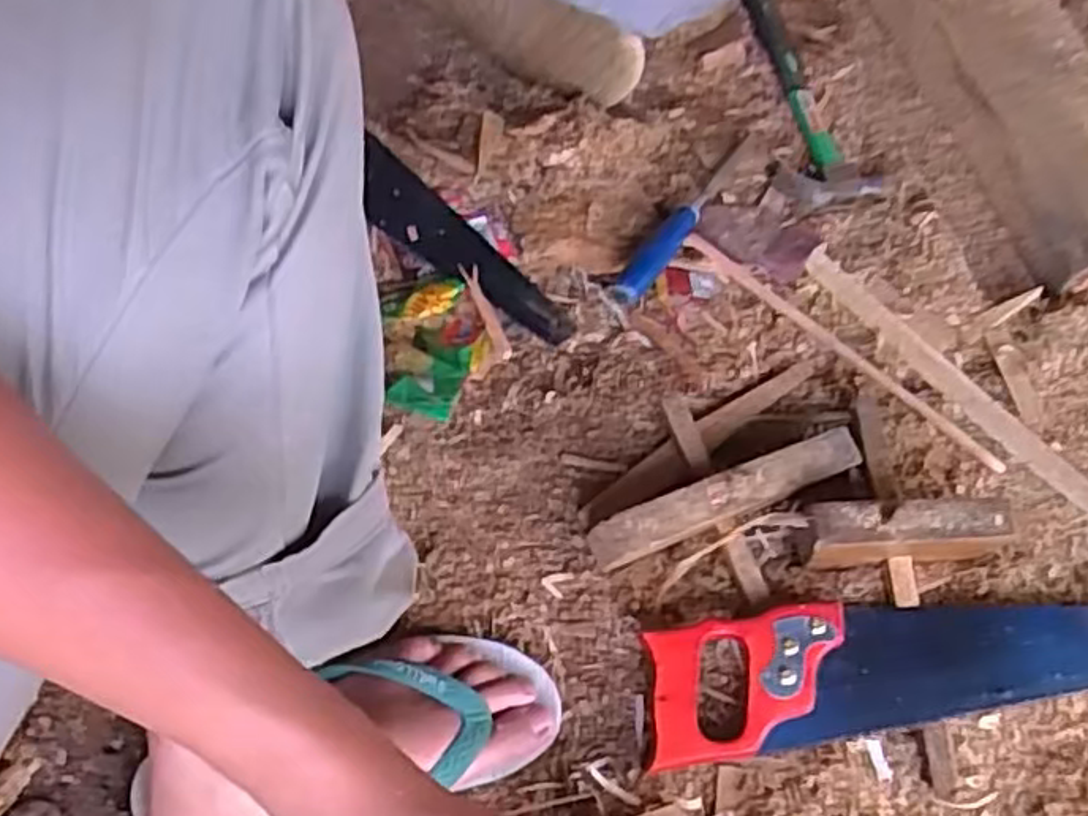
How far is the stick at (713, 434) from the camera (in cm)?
69.6
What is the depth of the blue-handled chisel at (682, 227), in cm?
77.5
